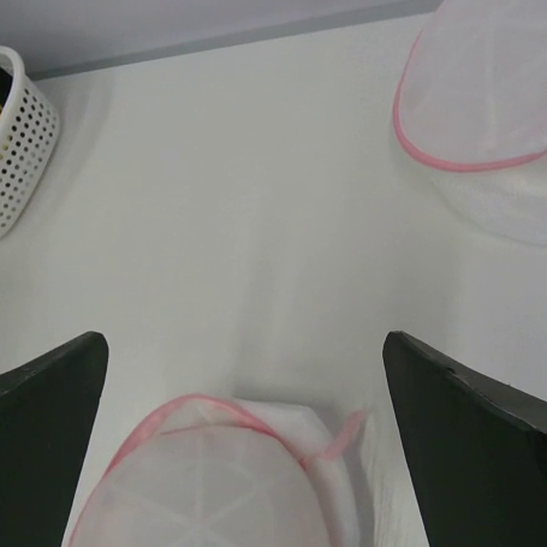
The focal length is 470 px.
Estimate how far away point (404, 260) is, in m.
0.350
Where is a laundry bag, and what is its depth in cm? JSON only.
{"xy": [216, 480], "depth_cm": 29.4}
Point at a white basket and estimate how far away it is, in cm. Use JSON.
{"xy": [6, 173], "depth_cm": 51.7}
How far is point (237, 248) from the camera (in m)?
0.418
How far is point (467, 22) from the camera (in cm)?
28.4
